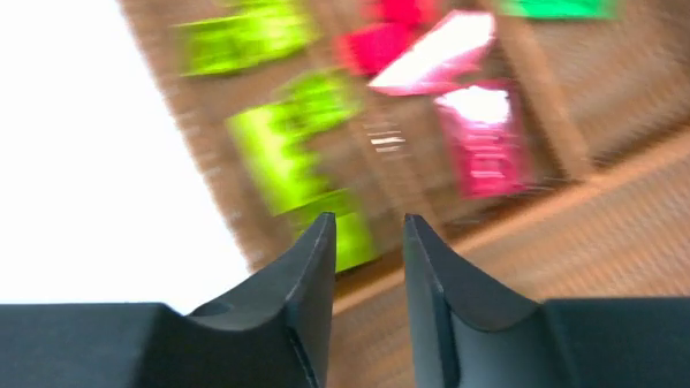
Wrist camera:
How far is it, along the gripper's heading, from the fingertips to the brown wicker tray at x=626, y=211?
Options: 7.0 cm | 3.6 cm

7.0 cm

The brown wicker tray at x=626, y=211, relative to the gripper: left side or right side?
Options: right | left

right

